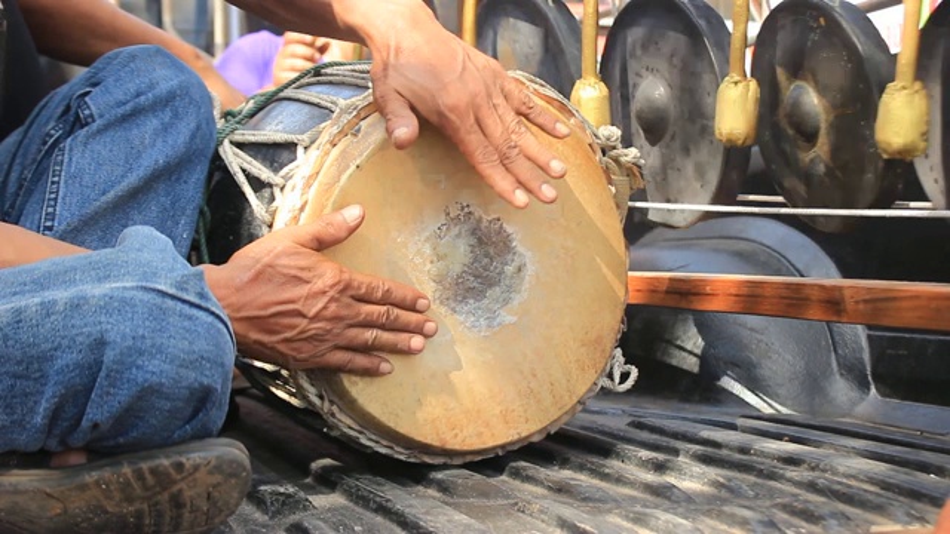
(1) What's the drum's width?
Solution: 0.31 meters.
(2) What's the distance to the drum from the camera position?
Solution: 1.33 meters.
